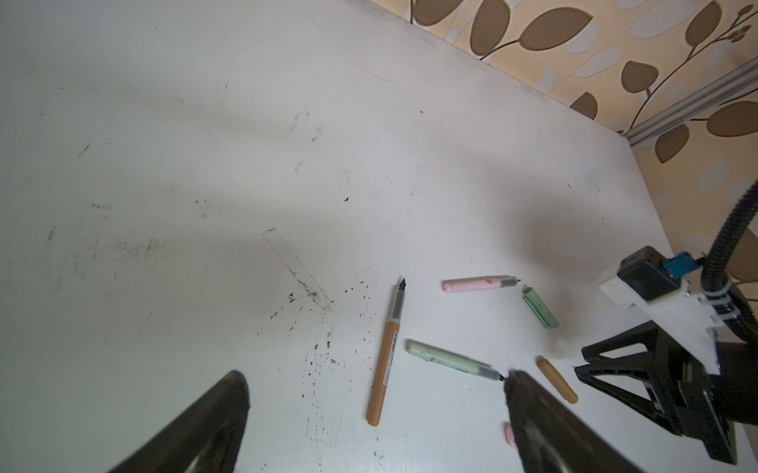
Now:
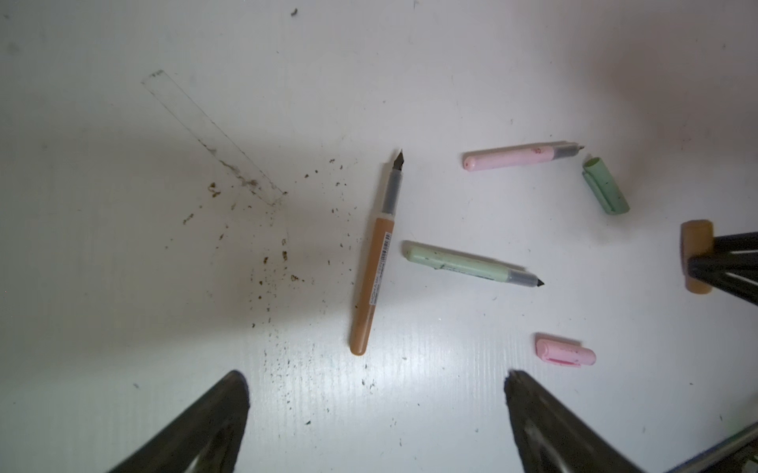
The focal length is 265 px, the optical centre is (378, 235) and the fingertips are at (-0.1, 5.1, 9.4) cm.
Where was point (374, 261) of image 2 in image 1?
[386, 352]
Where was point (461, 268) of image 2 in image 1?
[445, 362]
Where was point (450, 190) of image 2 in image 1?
[435, 305]
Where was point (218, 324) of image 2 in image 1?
[280, 393]
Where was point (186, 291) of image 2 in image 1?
[264, 366]
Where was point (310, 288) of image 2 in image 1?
[342, 370]
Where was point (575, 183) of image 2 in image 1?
[518, 304]
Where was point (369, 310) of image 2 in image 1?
[382, 389]
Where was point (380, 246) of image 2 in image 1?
[391, 341]
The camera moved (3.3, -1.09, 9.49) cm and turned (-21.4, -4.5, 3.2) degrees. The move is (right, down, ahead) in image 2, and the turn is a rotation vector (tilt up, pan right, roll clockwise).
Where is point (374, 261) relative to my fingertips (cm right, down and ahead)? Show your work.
Match in image 1: (386, 352)
Lens distortion: small
With the camera's turn undone = (386, 352) rotated by (21.4, 4.5, -3.2) degrees = (409, 245)
Parallax in x = 409 - 374 = 35 px
Pixels from centre = 409 - 378 = 31 px
Depth = (focal length * move right - pixels from centre * move ahead) / parallax = (265 * 3.3 - 31 * 9.49) / 35 = (874.5 - 294.19) / 35 = 580.31 / 35 = 16.6 cm
Right of the camera = (x - centre x) * depth / focal length = (374 - 378) * 16.6 / 265 = -0.3 cm
Down from the camera = (y - centre y) * depth / focal length = (261 - 235) * 16.6 / 265 = 1.6 cm
From the fingertips = (right, down, depth) - fingertips = (-0.3, 1.6, 16.6) - (-0.1, 5.1, 9.4) = (-0.2, -3.5, 7.2) cm
Is that point where the fingertips would close? no
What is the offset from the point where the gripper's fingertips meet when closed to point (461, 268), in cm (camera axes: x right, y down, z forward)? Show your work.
Match in image 1: (445, 362)
Lens distortion: small, but non-square pixels can throw off triangulation
Depth by eye: about 18.3 cm
Right of the camera = (x - centre x) * depth / focal length = (461 - 378) * 18.3 / 265 = 5.7 cm
Down from the camera = (y - centre y) * depth / focal length = (268 - 235) * 18.3 / 265 = 2.3 cm
From the fingertips = (right, down, depth) - fingertips = (5.7, 2.3, 18.3) - (-0.1, 5.1, 9.4) = (5.8, -2.8, 8.9) cm
Is that point where the fingertips would close? no
